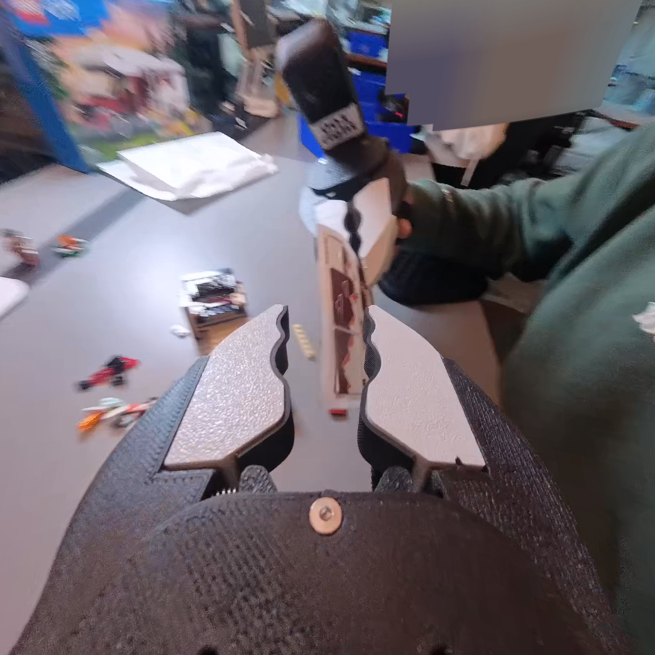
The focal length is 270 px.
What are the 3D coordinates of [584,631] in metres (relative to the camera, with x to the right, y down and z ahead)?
(0.037, 0.043, 0.039)

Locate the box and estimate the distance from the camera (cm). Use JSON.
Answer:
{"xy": [106, 71], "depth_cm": 44.5}

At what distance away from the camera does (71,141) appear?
1.478 ft

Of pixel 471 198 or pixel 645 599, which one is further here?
pixel 471 198

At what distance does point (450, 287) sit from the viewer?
1.305 ft

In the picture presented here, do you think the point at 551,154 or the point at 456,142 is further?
the point at 551,154

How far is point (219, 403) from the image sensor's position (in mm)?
76

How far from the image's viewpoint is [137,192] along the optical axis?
476 millimetres

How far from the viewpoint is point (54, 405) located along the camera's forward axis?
0.781 feet

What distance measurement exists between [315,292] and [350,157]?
0.18m

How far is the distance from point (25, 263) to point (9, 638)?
0.36m

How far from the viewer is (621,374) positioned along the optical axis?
203mm

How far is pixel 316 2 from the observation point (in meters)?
3.20

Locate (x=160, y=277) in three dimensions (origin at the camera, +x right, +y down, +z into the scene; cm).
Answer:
(-21.5, -6.5, 35.5)

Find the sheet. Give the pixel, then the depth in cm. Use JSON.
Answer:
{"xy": [340, 329], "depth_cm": 13.8}

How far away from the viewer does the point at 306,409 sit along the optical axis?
270 mm

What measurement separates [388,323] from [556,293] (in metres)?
0.27

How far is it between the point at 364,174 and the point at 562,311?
226 mm

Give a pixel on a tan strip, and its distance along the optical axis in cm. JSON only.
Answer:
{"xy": [305, 342], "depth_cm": 31.7}
